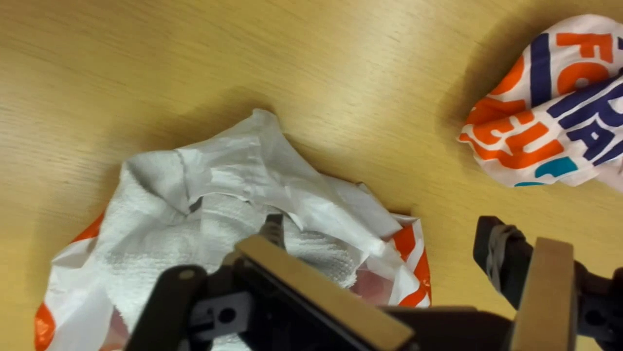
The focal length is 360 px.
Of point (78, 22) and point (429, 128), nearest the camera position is point (78, 22).
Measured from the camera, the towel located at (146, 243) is 25.1 cm away.
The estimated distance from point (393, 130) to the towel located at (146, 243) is 20.3 cm.
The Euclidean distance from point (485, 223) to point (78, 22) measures 24.8 cm.
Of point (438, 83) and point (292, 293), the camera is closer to point (292, 293).
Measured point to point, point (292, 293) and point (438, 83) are 22.7 cm apart.
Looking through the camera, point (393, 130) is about 28.5 cm away.
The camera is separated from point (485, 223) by 15.5 cm.
